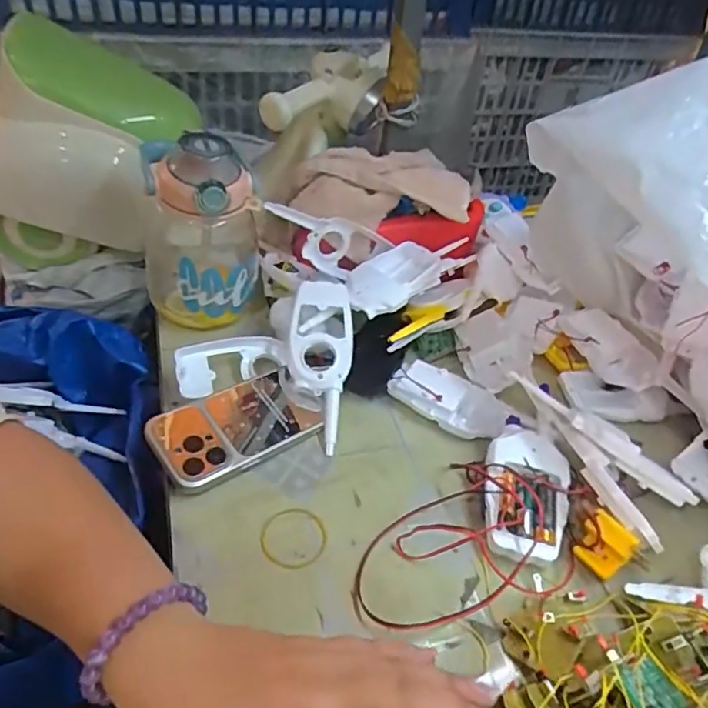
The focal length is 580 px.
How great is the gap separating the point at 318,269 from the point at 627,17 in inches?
42.13

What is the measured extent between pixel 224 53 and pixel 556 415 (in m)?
0.784

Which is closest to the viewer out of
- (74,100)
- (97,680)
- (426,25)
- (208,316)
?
(97,680)

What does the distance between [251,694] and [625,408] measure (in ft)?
1.433

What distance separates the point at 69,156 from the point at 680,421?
69.1cm

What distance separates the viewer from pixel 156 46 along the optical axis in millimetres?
908

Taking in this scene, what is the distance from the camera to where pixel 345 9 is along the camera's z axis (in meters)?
0.918

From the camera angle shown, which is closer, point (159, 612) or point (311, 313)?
point (159, 612)

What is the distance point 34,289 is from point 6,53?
27.0cm

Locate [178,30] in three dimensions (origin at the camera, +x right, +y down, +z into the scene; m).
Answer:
(-0.276, -0.510, 0.907)

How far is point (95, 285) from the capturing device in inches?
28.18

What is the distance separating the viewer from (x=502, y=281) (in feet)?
2.048

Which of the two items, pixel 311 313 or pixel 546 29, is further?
pixel 546 29

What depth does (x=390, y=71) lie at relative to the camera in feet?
1.935

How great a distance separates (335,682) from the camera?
238mm

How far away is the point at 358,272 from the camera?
22.87 inches

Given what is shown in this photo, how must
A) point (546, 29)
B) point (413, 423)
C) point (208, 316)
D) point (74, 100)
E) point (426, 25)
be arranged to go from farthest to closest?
1. point (546, 29)
2. point (426, 25)
3. point (74, 100)
4. point (208, 316)
5. point (413, 423)

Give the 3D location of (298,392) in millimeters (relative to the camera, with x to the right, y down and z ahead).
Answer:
(-49, 34, 517)

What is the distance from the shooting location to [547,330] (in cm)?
58.3

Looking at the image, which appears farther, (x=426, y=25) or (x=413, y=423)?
(x=426, y=25)

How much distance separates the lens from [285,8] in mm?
884

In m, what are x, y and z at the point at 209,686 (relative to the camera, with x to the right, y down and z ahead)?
(-0.058, 0.133, 0.231)

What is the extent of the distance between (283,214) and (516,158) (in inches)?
37.21
